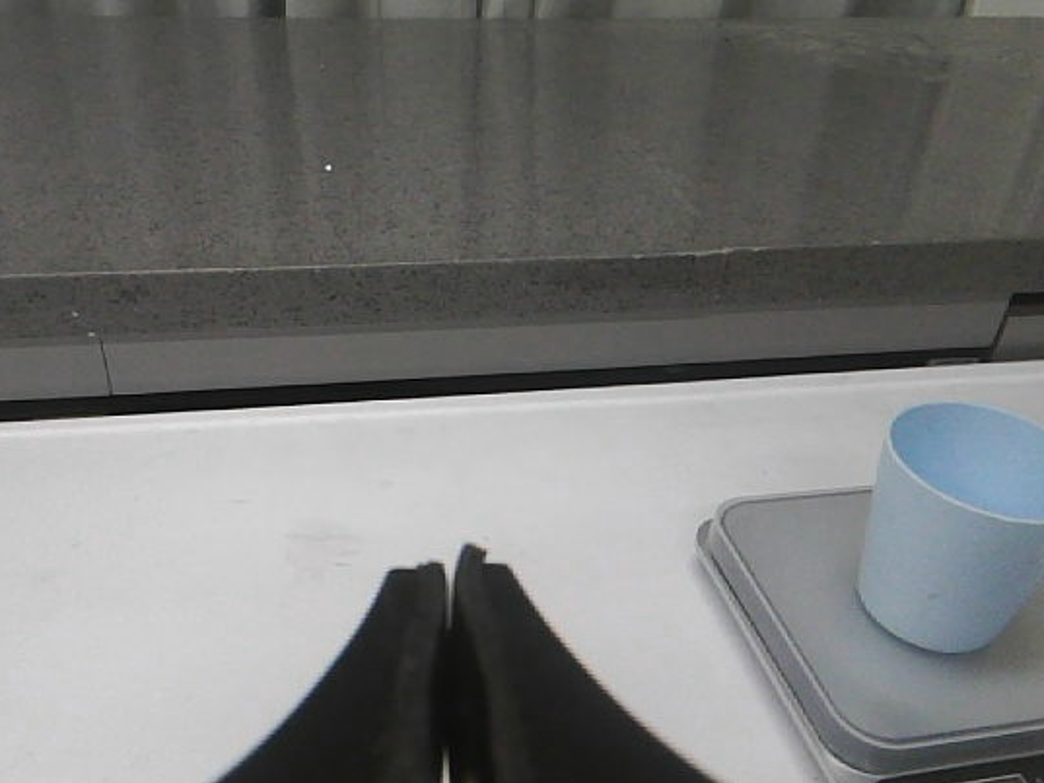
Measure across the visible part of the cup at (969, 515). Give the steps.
Actual size: about 9.9 cm
Opposite edges: (947, 651), (987, 407)
Size in pixels = sqrt((987 - 947)^2 + (651 - 407)^2) = 247 px
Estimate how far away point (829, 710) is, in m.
0.374
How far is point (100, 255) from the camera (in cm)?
54.6
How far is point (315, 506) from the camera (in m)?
0.520
